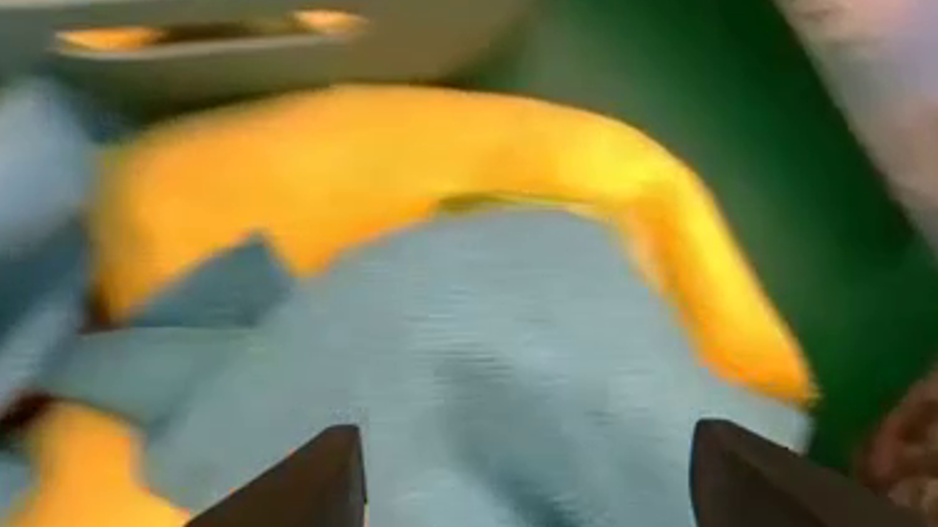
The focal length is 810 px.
- What is the separation between the fingertips and the light blue towel at [475, 390]? Tell me briefly.
- roughly 3.8 centimeters
- In the end effector frame, what up/down move lines me up with the yellow towel at [402, 176]? Tell me briefly.
- Approximately 2.0 centimeters up.
- From the tips of the fingers, how far forward along the approach axis is the yellow towel at [402, 176]? Answer in a sentence.
- The yellow towel at [402, 176] is 11.9 centimeters ahead.
- Which way is the yellow towel at [402, 176] from the fingertips, left or right, and how far? Tell me briefly.
- Just about 2.2 centimeters left.
